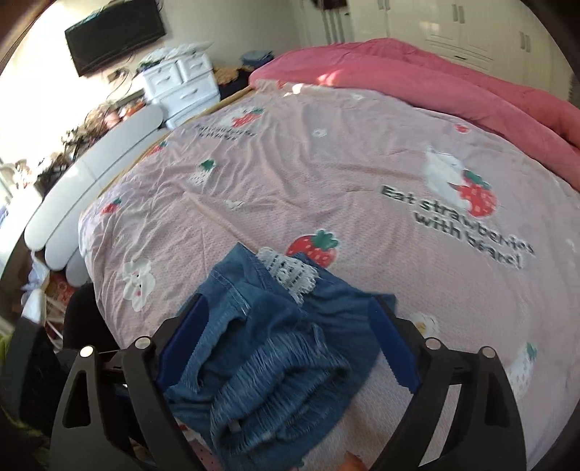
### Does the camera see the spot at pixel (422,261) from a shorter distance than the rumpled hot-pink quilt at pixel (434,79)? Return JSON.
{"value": true}

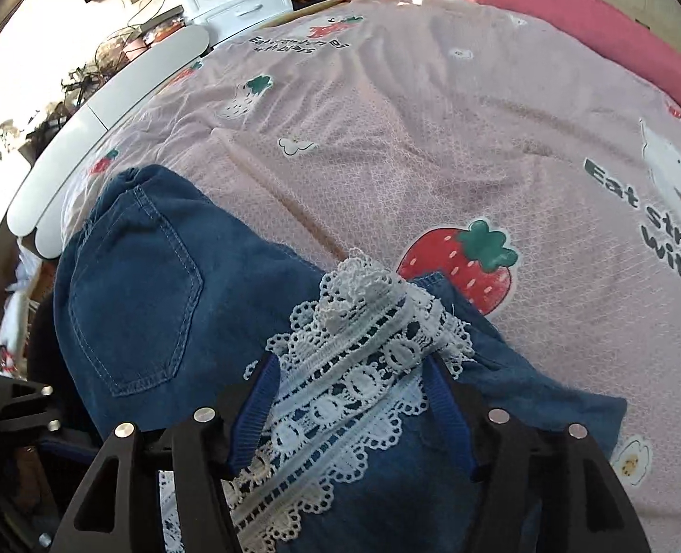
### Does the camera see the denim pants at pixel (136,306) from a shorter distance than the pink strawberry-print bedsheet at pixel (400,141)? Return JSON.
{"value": true}

